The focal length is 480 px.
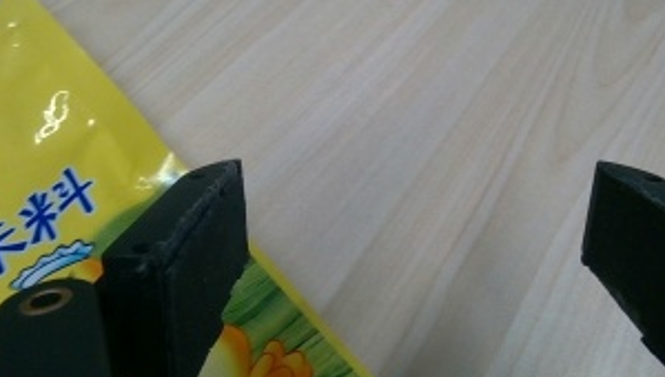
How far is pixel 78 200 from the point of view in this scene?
0.136 metres

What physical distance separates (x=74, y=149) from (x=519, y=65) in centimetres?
15.6

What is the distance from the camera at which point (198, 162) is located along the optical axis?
164mm

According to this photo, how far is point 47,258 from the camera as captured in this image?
0.415 feet

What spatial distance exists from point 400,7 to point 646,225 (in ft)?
0.480

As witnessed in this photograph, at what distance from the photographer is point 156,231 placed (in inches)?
2.89

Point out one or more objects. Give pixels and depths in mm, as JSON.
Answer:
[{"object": "yellow seasoning pouch", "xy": [5, 149], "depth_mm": 148}]

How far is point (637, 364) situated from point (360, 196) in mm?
92

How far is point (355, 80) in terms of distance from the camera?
178mm

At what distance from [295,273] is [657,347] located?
3.69 inches

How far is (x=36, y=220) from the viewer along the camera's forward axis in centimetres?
13.3

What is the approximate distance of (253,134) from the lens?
16.8 cm

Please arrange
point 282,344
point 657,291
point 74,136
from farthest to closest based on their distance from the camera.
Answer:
point 74,136
point 282,344
point 657,291

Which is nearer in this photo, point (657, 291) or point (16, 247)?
point (657, 291)

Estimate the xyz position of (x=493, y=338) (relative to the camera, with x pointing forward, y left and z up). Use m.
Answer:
(0.133, -0.045, -0.042)

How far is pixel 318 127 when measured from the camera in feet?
0.553

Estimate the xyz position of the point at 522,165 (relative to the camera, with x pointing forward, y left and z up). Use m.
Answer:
(0.158, -0.064, 0.008)

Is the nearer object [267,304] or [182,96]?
[267,304]
